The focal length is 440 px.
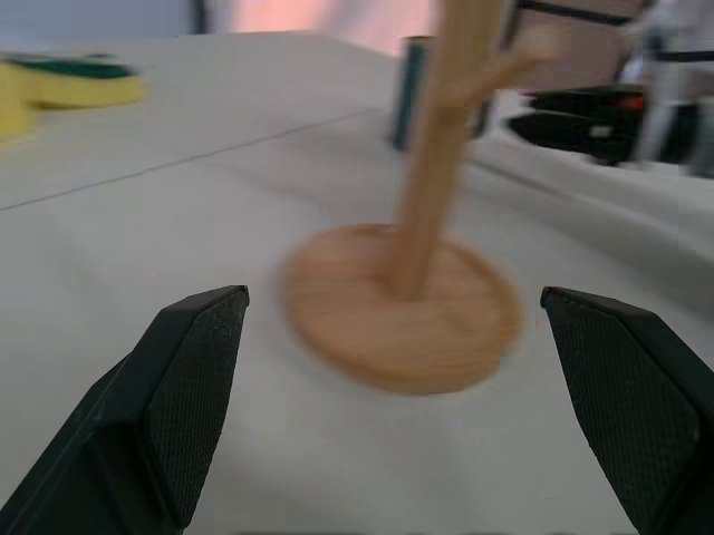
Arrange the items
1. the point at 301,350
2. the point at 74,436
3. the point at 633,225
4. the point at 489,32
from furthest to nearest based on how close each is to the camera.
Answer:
the point at 633,225
the point at 301,350
the point at 489,32
the point at 74,436

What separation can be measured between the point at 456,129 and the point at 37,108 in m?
0.400

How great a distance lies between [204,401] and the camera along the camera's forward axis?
7.6 cm

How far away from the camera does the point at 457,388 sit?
200mm

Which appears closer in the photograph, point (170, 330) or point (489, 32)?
point (170, 330)

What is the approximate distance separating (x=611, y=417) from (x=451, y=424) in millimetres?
118

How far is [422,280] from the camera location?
0.736 ft

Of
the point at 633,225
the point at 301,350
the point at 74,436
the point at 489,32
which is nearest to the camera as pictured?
the point at 74,436

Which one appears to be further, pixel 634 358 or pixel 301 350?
pixel 301 350

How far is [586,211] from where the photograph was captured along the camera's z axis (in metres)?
0.363

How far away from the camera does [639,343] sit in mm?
69

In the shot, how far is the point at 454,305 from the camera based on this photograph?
0.783 ft

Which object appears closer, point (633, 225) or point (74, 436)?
point (74, 436)

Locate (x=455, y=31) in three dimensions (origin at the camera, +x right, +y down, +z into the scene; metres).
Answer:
(0.035, -0.084, 0.154)

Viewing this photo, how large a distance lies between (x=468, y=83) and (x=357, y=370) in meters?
0.125

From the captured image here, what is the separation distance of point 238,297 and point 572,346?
0.072 meters

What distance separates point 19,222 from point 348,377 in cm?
22.3

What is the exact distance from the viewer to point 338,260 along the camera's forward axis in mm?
251

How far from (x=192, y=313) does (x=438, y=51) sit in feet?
0.442

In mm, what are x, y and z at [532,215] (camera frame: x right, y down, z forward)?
(138, -42, 346)

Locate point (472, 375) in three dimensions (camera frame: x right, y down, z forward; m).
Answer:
(0.053, 0.049, 0.204)

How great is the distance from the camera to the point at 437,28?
0.520ft

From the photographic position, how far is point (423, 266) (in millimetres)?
218
